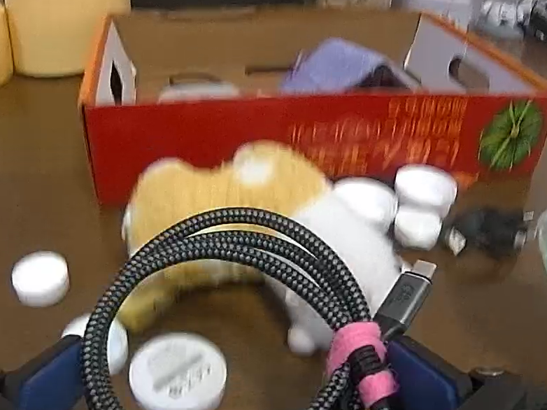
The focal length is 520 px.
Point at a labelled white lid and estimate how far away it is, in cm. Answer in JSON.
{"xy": [178, 374], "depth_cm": 20.8}
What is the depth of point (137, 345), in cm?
23.2
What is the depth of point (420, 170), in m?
0.33
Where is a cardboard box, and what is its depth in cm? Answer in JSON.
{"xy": [481, 127], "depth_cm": 32.7}
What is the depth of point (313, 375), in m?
0.22
